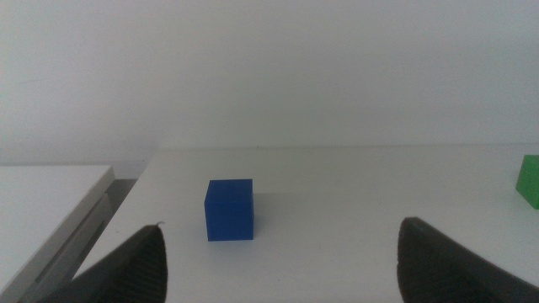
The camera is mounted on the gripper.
Could you estimate how far the blue cube is from the camera?
A: 85.6 cm
B: 9.9 cm
C: 20.3 cm
D: 41.7 cm

D

left or right for the blue cube
A: right
B: left

B

